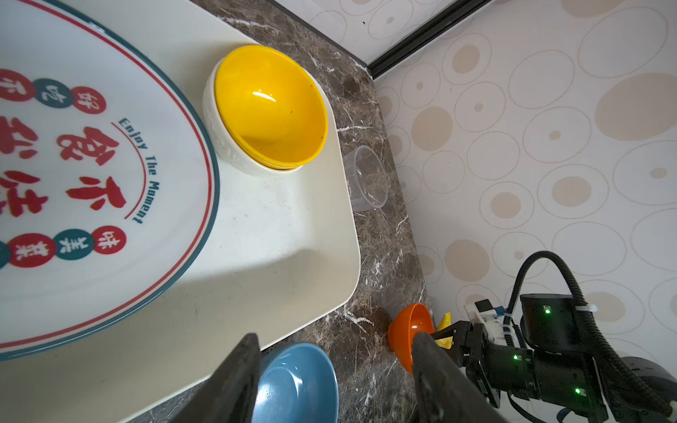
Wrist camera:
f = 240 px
Pixel x=96, y=268 appears at a camera distance of 15.5 centimetres.
Of pixel x=496, y=344 and pixel x=89, y=148, nearest the camera position is pixel x=89, y=148.
Measured from the camera, the closer of pixel x=359, y=212 and pixel x=215, y=51 is pixel x=215, y=51.
The camera's distance to pixel x=234, y=212 is greater than its distance to pixel x=140, y=53 by 7.2 centimetres.
The vector from pixel x=359, y=212 to pixel x=215, y=51 has a length of 31.1 centimetres.
